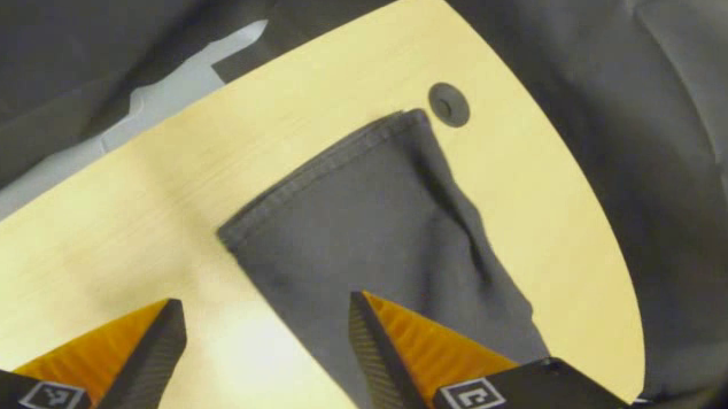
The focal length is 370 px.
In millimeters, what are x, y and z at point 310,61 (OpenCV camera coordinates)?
(-47, -157, 330)

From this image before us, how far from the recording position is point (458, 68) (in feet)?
1.350

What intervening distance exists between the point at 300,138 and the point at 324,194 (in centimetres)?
6.0

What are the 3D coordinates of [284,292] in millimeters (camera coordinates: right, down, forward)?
(-61, 82, 288)

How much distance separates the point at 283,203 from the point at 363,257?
3.49 inches

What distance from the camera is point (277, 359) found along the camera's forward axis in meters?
0.280

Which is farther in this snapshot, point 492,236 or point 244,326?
point 492,236

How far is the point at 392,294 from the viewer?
32.6 centimetres

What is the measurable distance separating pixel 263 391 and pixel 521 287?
0.300 meters

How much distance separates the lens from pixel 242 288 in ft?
0.905

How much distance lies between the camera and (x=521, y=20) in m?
0.550

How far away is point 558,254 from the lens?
0.439 metres

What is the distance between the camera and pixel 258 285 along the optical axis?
11.01 inches

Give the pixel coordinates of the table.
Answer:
(72, 271)

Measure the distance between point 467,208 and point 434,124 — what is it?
0.348 ft

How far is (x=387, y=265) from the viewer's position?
328mm

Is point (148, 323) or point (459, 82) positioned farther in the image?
point (459, 82)
